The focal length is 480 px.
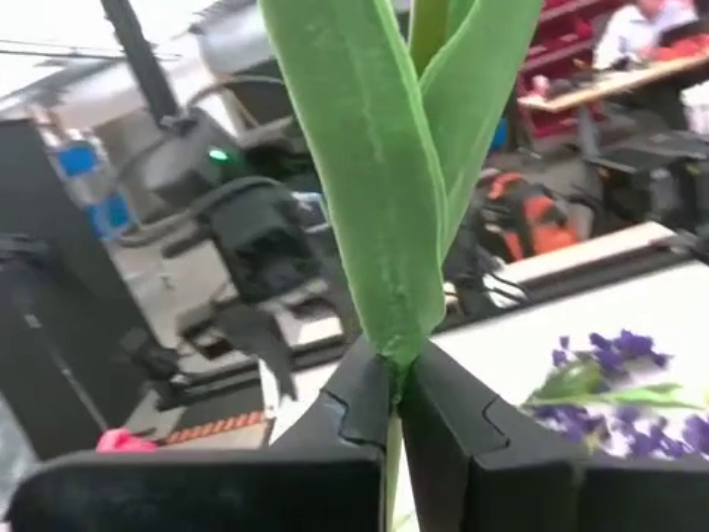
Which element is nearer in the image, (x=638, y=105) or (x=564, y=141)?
(x=638, y=105)

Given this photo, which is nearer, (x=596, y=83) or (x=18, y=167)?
(x=18, y=167)

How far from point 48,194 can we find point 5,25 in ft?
6.788

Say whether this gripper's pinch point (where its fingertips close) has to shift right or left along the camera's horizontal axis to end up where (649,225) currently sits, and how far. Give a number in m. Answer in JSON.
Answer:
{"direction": "right", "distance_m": 0.566}

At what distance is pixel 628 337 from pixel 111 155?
5074mm

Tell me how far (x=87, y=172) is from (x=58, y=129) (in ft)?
1.501

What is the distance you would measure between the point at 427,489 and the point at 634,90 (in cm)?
390.5

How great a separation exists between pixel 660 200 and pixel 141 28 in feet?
7.350

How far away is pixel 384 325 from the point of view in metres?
0.090

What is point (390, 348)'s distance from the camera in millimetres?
90

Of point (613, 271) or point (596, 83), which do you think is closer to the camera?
point (613, 271)

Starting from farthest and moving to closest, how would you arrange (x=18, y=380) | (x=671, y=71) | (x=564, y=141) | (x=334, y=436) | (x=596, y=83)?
(x=564, y=141) → (x=596, y=83) → (x=671, y=71) → (x=18, y=380) → (x=334, y=436)

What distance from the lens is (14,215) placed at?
2445 millimetres

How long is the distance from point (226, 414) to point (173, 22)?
4.814 meters

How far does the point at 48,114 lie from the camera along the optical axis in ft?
13.626

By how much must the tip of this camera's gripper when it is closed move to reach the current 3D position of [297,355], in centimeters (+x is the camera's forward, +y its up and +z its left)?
(80.6, -15.3, 12.0)

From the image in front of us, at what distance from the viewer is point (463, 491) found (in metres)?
0.063

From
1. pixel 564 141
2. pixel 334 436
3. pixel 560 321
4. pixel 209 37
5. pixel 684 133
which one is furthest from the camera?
pixel 209 37

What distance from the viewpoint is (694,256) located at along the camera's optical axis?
762 millimetres

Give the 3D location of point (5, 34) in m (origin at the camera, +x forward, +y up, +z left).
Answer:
(3.759, 1.842, 2.787)

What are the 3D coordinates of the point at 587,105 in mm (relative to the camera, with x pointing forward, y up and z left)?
(3080, 1041, -1511)

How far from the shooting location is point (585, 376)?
23.39 inches

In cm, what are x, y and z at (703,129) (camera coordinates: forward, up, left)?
(249.5, 72.2, -184.6)

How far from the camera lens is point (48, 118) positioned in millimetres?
4161

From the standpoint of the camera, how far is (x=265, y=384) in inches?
32.39

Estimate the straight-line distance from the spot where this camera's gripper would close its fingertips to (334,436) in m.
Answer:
0.050

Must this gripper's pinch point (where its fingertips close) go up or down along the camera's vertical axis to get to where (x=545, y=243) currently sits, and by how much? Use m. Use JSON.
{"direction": "up", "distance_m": 0.126}
